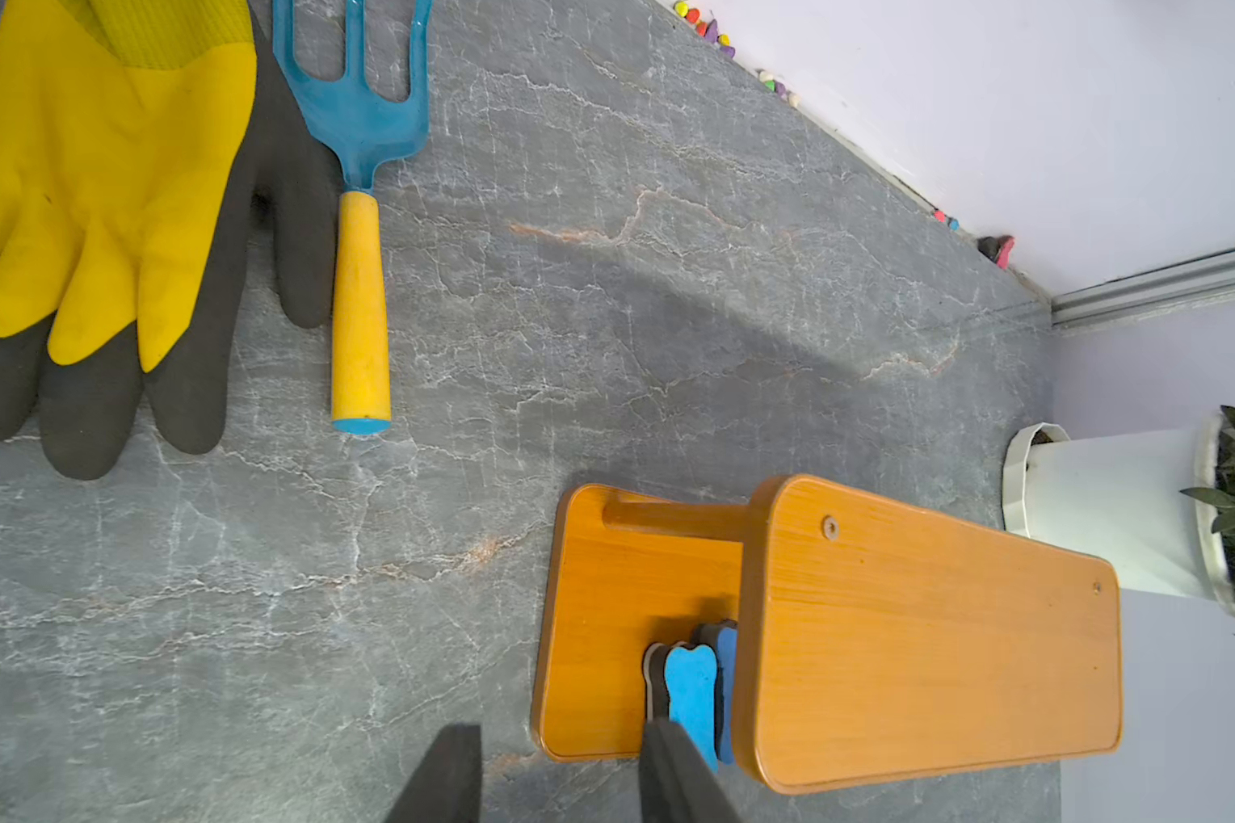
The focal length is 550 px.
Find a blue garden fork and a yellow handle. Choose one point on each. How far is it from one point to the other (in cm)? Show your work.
Blue garden fork: pixel (375, 132), depth ≈ 26.0 cm
Yellow handle: pixel (359, 330), depth ≈ 23.7 cm
Offset in the image plane ≈ 9.4 cm
Depth offset = 26.0 − 23.7 = 2.3 cm
Total distance = √(offset in the image plane² + depth offset²) = √(9.4² + 2.3²) = 9.7 cm
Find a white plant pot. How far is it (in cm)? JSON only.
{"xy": [1091, 495], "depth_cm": 49.8}
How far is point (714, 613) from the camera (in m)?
0.34
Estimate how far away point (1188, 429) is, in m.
0.47
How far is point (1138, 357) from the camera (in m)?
0.63
